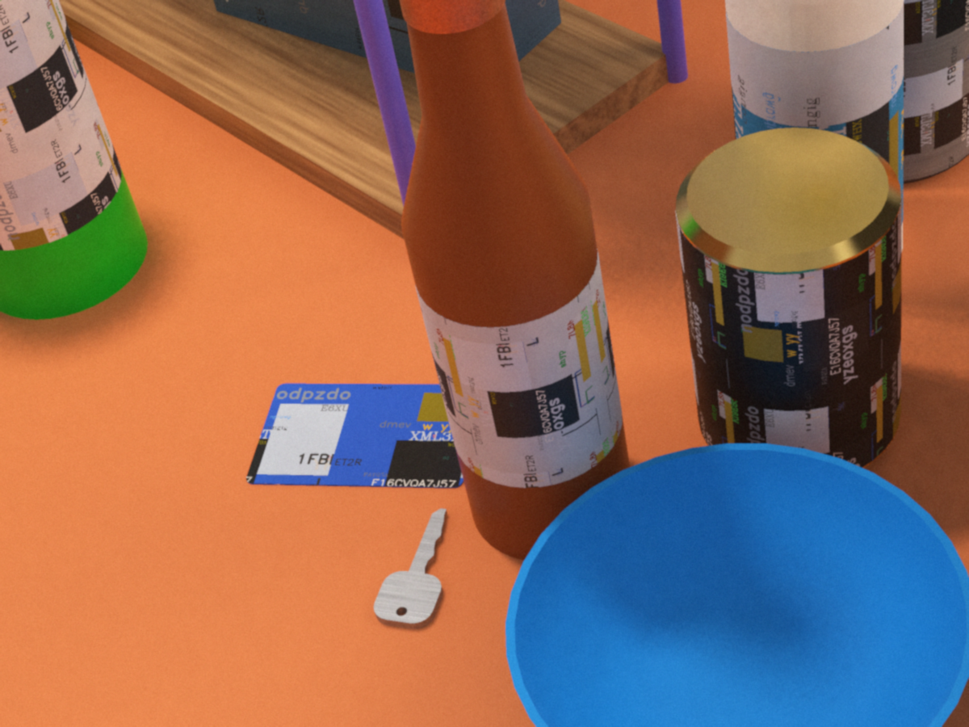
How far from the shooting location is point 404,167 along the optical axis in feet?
2.403

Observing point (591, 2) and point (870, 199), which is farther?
point (591, 2)

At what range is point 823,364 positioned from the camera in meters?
0.598

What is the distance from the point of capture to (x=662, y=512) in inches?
24.18

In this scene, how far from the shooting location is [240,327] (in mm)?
756

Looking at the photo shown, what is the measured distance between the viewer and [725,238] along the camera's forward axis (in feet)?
1.903

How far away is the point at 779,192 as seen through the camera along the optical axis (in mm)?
592

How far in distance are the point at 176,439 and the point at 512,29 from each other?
0.253 metres

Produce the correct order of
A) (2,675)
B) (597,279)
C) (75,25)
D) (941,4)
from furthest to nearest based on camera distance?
(75,25) > (941,4) > (2,675) > (597,279)

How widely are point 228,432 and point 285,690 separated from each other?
0.132 metres

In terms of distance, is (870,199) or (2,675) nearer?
(870,199)

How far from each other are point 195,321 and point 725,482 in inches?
10.29

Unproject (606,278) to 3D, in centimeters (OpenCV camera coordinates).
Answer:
(5.1, -3.5, 74.2)

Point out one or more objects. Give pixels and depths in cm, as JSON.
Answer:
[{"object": "can", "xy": [794, 292], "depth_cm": 57.6}, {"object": "card", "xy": [357, 438], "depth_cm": 69.7}]

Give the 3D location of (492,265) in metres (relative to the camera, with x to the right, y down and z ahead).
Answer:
(0.002, -0.030, 0.543)

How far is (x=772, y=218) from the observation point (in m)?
0.584

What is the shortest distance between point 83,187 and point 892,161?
0.330 metres

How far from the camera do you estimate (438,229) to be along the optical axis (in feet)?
1.784
